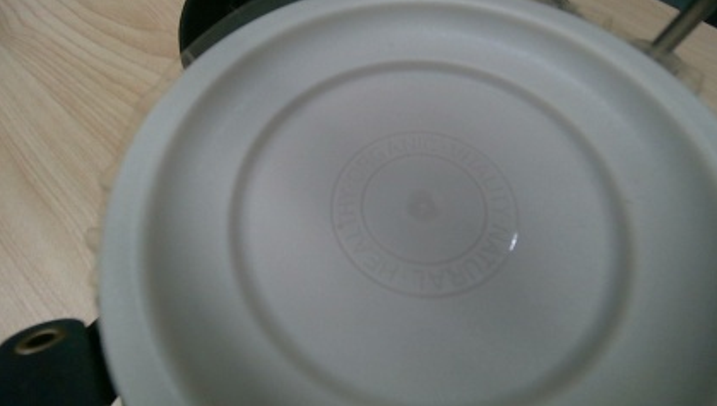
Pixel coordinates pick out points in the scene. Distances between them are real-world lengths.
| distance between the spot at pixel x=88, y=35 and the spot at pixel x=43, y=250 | 160 millimetres |
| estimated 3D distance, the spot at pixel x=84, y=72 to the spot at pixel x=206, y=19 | 89 millimetres |
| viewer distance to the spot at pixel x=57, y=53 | 246 millimetres |
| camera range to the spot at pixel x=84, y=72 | 240 millimetres |
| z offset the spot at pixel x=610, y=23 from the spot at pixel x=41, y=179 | 109 millimetres |
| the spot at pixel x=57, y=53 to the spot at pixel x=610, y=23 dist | 422 millimetres |
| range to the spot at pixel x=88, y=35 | 256 millimetres |
